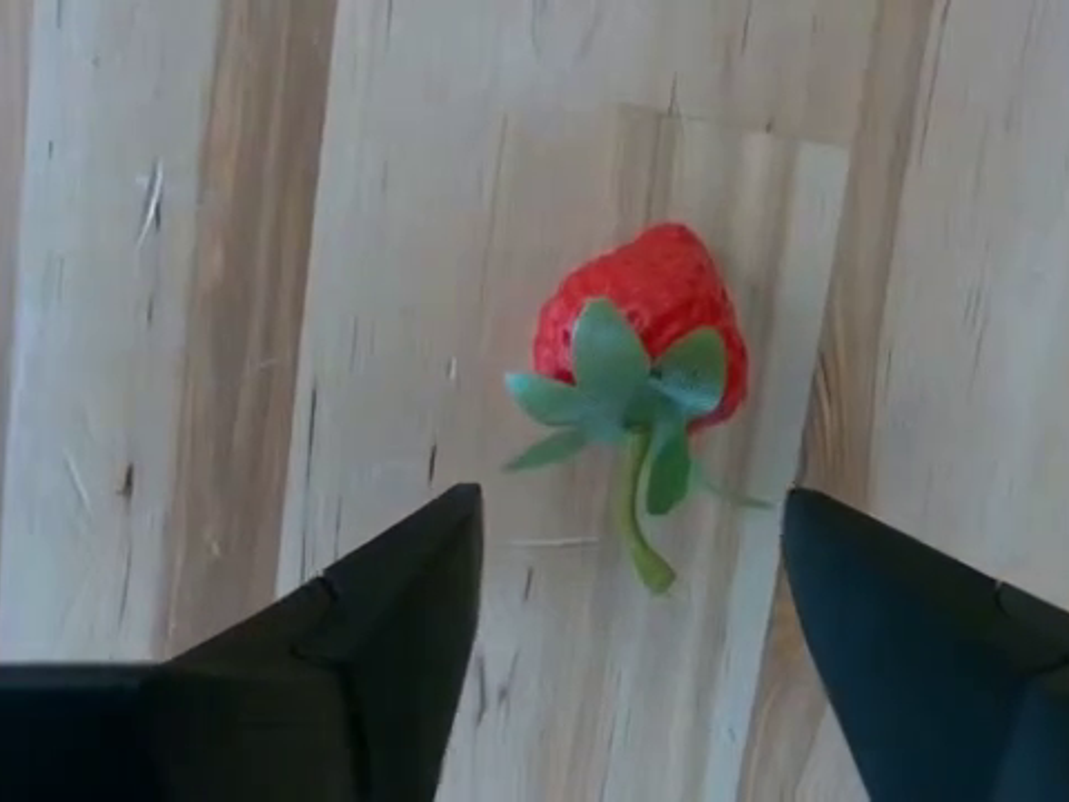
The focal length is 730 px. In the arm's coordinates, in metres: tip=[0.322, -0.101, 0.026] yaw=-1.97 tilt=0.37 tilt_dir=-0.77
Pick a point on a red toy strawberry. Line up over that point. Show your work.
Red toy strawberry: at (635, 379)
Where the gripper would land: (613, 517)
Gap right in the picture ≈ -0.003 m
Gap up in the picture ≈ 0.023 m
Picture right, in the arm's axes = (cos(yaw), sin(yaw)) = (cos(-1.97), sin(-1.97)) = (-0.389, -0.921)
Picture up, in the arm's axes = (-sin(yaw), cos(yaw)) = (0.921, -0.389)
Move = gap right × picture right + gap up × picture up = -0.003 × (-0.389, -0.921) + 0.023 × (0.921, -0.389) = (0.022, -0.006) m
New position = tip + move = (0.322, -0.101) + (0.022, -0.006) = (0.344, -0.107) m
Length of the move = √(0.022² + (-0.006)²) = 0.023 m
Lined up before moving (within 0.02 m)? 0.023 ≥ 0.02, so no
